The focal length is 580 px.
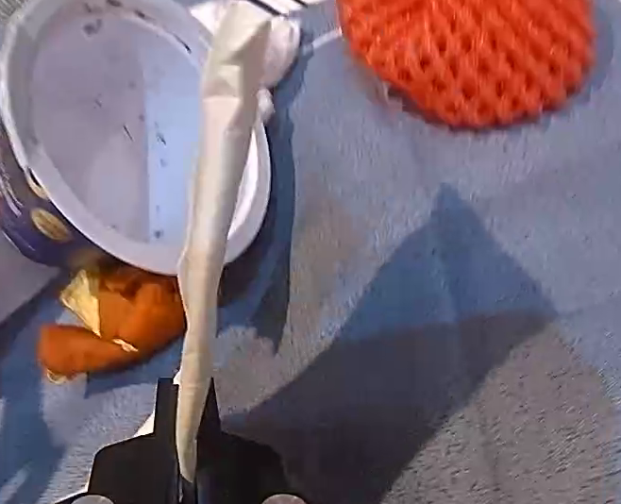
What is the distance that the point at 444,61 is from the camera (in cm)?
15.2

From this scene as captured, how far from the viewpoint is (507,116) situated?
0.161 m

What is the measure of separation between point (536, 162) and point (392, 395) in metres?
0.075

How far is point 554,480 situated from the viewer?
0.350 feet

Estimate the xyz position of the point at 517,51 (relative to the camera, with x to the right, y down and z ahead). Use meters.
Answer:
(0.058, -0.053, 0.144)

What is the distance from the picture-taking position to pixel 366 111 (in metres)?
0.192

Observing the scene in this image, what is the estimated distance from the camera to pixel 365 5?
0.167 metres

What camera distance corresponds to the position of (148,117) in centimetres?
16.0

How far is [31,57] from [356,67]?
11.7 centimetres

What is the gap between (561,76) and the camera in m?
0.149

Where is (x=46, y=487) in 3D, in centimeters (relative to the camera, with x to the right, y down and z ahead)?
(-7.8, 7.4, 15.5)

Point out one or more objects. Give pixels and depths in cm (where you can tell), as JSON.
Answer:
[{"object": "cup", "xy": [127, 135], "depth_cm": 15.5}, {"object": "thin white paper packet", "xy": [212, 210]}]

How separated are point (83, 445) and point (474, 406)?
0.114 m

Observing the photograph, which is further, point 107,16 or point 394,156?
point 394,156

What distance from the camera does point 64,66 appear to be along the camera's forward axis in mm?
136

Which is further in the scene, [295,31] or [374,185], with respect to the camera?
[295,31]

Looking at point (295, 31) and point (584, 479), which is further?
point (295, 31)

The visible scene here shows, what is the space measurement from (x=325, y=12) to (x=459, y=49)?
0.308 ft
